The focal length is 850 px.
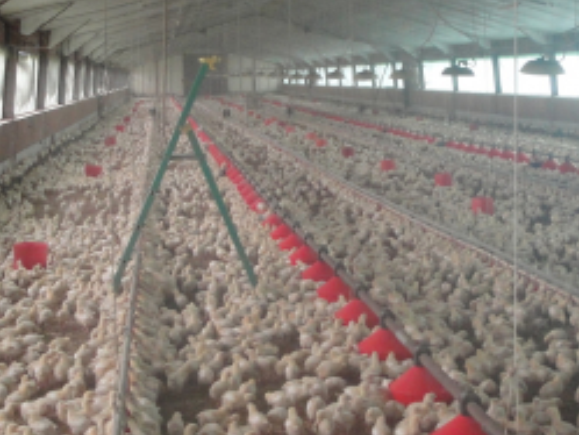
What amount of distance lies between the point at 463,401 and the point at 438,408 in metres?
0.25

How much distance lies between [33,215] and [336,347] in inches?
247

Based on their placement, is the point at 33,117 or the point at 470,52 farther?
the point at 470,52

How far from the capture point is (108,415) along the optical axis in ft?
13.1

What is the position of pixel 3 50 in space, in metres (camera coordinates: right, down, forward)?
(-4.83, -2.85, 14.72)

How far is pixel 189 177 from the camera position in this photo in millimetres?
13019

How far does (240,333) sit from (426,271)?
6.54 feet

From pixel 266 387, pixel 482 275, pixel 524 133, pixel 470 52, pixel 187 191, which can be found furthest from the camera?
pixel 470 52

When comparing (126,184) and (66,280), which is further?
(126,184)

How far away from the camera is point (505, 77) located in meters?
25.0

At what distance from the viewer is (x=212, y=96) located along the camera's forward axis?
47.4m

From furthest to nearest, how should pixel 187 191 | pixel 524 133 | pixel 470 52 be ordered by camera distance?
pixel 470 52 > pixel 524 133 > pixel 187 191

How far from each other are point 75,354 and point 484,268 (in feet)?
10.9

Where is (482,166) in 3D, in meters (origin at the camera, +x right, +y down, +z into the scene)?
(3.00, -0.79, 13.00)

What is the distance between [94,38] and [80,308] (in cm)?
2005

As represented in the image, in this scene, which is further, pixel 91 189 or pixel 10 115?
pixel 10 115

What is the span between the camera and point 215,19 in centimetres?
3171

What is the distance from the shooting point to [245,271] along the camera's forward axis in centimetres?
691

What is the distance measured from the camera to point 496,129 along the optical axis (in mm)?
21435

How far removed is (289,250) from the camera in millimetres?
7446

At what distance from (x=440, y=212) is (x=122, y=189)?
480 cm

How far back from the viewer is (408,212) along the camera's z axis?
29.2 ft

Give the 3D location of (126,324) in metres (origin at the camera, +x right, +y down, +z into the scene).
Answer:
(-0.97, 0.64, 5.21)
